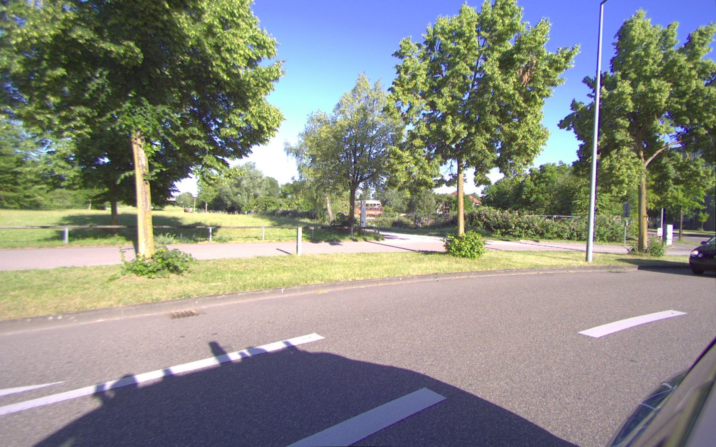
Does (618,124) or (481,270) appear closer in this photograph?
(481,270)

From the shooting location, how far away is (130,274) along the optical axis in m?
7.47

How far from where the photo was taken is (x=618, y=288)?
8.38 meters

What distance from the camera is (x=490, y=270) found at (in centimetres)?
1035

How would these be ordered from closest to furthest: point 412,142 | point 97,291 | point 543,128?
point 97,291 < point 412,142 < point 543,128

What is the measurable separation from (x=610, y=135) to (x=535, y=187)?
47.9 meters

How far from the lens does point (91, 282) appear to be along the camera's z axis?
6.80 m

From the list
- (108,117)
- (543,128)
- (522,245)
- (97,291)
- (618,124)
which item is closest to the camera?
(97,291)

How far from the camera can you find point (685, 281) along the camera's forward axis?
9942 millimetres

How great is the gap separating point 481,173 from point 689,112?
9.09 metres

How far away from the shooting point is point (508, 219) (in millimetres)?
29145

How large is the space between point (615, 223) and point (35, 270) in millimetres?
34282

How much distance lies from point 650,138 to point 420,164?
1464cm

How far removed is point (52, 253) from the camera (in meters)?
10.4

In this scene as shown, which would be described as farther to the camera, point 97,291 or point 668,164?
point 668,164

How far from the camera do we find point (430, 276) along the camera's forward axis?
928cm

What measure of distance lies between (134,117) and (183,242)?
7.46 metres

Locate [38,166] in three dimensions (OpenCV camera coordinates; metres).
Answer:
(-10.23, -1.64, 12.03)

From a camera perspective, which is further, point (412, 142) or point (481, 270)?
point (412, 142)

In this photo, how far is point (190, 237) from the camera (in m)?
14.4

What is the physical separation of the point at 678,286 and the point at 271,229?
53.7 ft

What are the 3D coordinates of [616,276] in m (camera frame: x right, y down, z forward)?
(7.45, 1.55, 10.49)

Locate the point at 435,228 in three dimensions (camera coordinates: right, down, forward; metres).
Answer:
(6.21, 0.65, 27.81)
